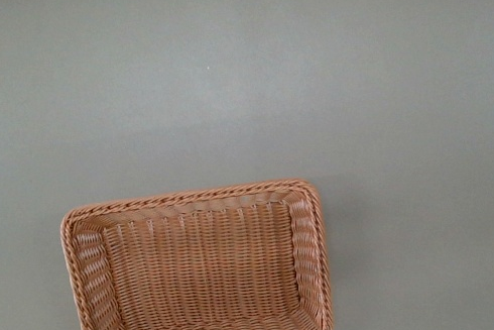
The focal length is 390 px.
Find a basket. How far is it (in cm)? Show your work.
Pixel: (208, 276)
Opposite edges: (73, 293), (326, 261)
Size in pixels = sqrt((326 - 73)^2 + (293 - 261)^2) = 255 px
True size ≈ 34.1 cm
Depth = focal length * true size / size in pixels = 390 * 34.1 / 255 = 52.2 cm
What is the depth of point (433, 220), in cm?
57.7
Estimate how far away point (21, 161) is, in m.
0.553
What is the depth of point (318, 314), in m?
0.548
